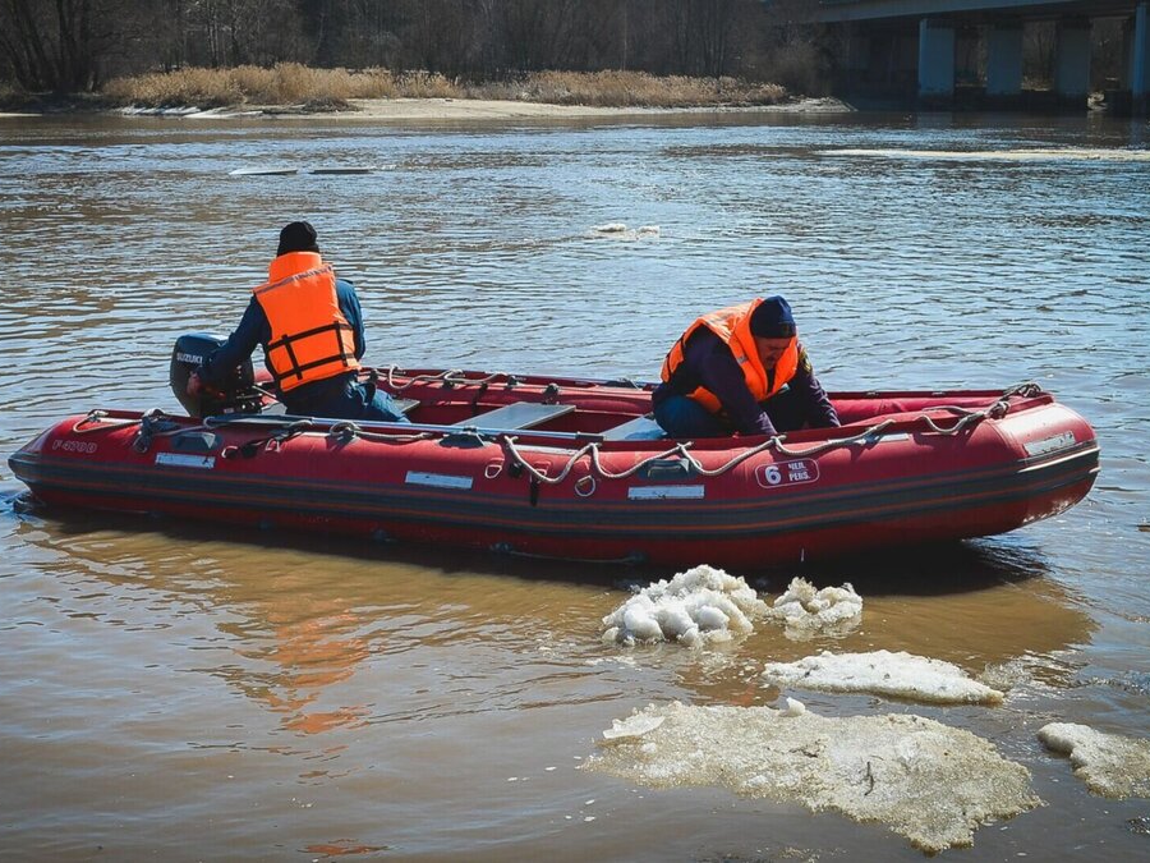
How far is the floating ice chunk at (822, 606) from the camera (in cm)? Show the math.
Edge pixels: (770, 607), (863, 612)
Actual size ≈ 35.6 cm
Size in pixels = √((863 - 770)² + (612 - 607)²) = 93 px
Focal length ≈ 1570 px
Depth = focal length · actual size / size in pixels = 1570 · 35.6 / 93 = 601.0 cm
